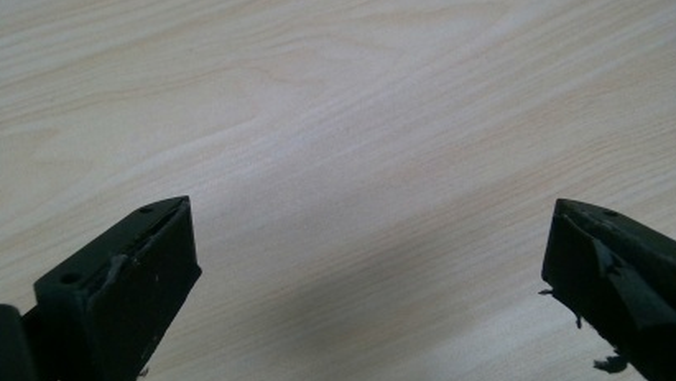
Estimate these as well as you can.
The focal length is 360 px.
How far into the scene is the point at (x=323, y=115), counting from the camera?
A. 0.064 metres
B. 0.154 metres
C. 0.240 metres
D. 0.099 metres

B

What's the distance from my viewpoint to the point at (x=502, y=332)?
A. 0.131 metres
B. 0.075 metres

A

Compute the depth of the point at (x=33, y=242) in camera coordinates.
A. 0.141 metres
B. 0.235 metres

A

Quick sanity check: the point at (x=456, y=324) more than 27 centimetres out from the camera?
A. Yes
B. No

B

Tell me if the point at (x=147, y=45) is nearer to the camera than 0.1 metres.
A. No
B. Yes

A

